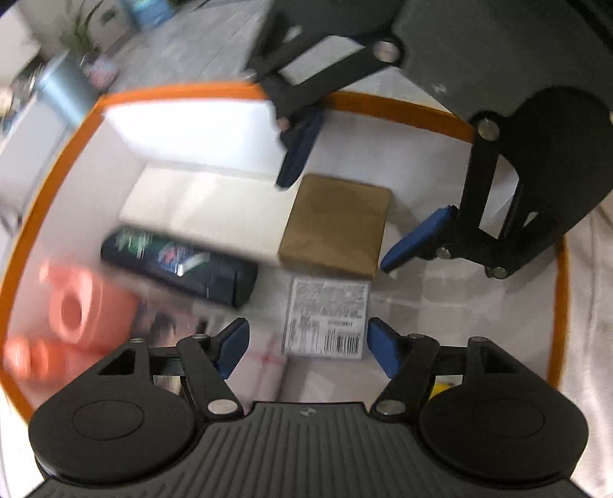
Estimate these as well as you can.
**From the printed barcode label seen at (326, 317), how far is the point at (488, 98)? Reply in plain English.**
Close to 125 mm.

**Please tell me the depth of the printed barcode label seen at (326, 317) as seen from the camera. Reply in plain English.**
About 149 mm from the camera.

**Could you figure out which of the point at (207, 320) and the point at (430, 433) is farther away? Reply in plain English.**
The point at (207, 320) sits farther back.

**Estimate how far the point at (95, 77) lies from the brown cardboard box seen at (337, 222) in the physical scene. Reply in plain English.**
About 1744 mm, straight-line.

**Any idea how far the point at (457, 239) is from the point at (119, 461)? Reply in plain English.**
Close to 137 mm.

